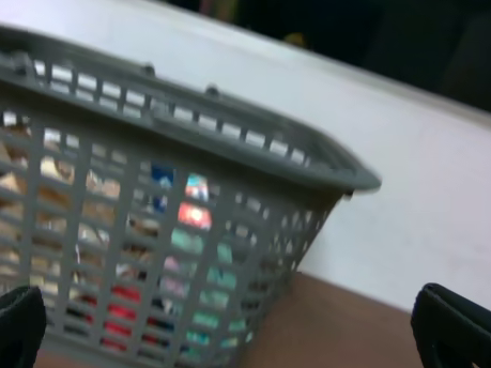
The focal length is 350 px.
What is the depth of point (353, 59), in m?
0.583
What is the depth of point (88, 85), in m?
0.493
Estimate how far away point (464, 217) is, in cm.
60.6
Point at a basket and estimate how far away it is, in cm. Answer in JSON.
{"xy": [224, 340], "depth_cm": 31.8}
